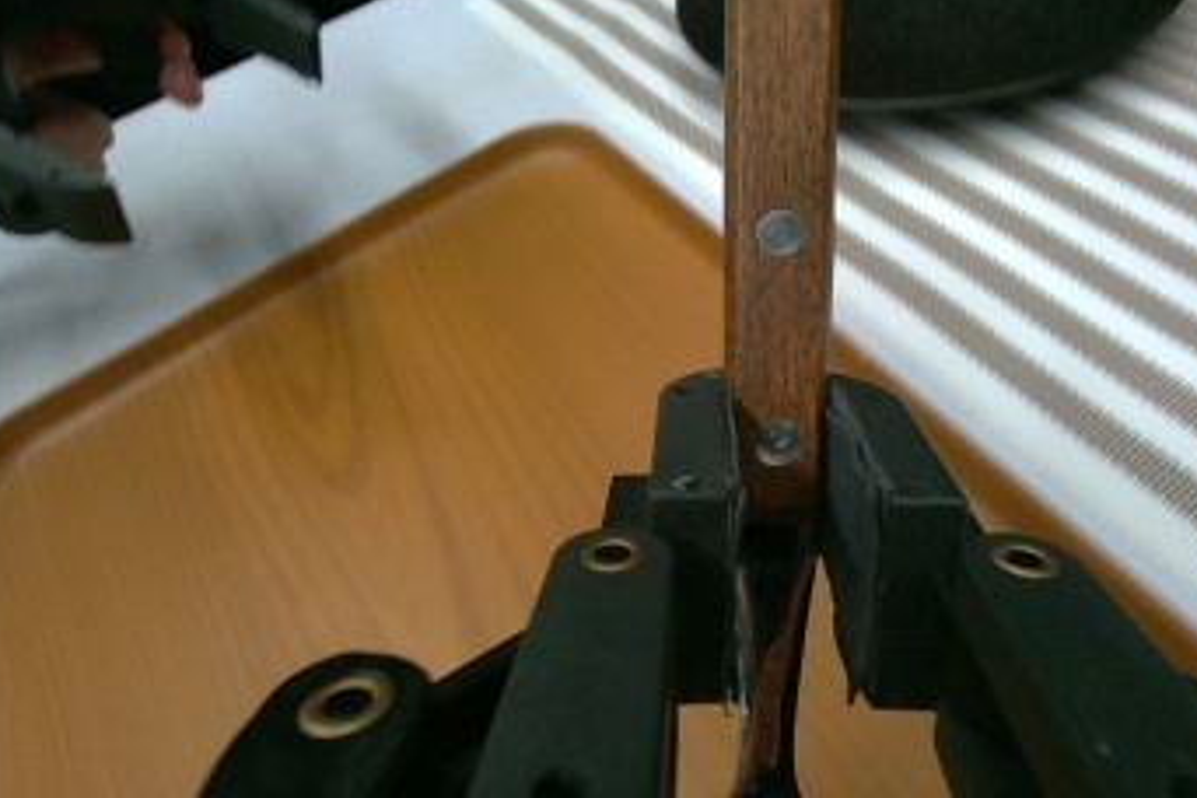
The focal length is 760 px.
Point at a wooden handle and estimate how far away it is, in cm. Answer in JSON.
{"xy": [799, 127], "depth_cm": 8.4}
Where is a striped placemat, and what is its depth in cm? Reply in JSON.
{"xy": [1139, 274], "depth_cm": 23.4}
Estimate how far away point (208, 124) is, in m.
0.407
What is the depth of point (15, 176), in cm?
19.7
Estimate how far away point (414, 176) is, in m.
0.339
